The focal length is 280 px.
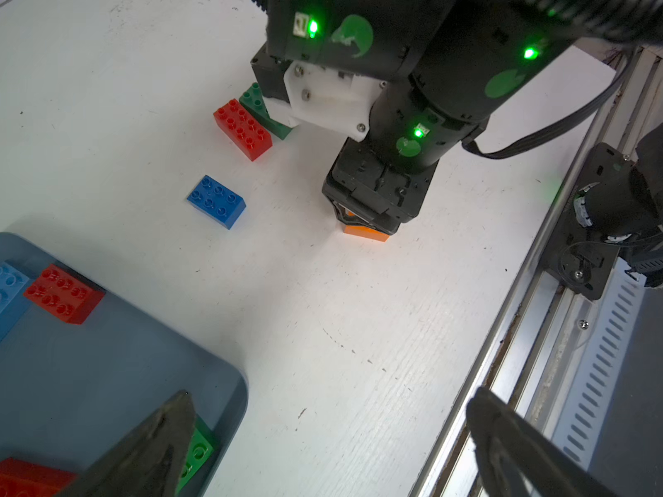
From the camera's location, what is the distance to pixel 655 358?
30.4cm

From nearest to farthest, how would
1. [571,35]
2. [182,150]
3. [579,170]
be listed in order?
[571,35] < [182,150] < [579,170]

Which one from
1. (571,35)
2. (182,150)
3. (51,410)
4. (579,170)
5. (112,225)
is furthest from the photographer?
(579,170)

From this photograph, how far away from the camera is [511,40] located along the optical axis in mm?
101

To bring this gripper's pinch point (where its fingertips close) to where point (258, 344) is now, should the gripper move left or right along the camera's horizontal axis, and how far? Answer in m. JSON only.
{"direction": "left", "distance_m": 0.072}

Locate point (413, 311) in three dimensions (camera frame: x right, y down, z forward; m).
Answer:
(0.087, 0.062, 0.298)

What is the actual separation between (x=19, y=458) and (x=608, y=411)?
1.797 ft

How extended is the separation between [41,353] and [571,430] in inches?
20.12

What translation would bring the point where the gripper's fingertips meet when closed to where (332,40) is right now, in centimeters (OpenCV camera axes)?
(0.0, -12.5, 1.2)

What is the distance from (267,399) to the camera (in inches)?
10.41

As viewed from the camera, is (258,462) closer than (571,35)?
No

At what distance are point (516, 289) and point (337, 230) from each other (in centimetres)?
21.1

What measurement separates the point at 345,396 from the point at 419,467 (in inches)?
3.50

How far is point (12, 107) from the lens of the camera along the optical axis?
12.70 inches

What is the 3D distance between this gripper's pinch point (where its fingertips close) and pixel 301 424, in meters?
0.198

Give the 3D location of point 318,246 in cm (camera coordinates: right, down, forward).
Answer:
(-1.4, -0.2, 30.7)

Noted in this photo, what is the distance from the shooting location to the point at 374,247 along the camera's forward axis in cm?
31.2

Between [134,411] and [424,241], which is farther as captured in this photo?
[424,241]

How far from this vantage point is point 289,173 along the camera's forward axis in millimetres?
328

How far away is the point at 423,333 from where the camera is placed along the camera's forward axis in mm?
293

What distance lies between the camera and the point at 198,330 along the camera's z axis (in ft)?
0.903

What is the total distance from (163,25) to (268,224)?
0.304 metres

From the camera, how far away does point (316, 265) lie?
30.2 centimetres

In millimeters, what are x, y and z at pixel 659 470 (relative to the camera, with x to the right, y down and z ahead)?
(322, 204, 274)

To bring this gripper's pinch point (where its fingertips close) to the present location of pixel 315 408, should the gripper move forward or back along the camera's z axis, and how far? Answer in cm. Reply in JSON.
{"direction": "forward", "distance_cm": 17.0}

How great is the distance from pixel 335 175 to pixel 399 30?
0.348 ft
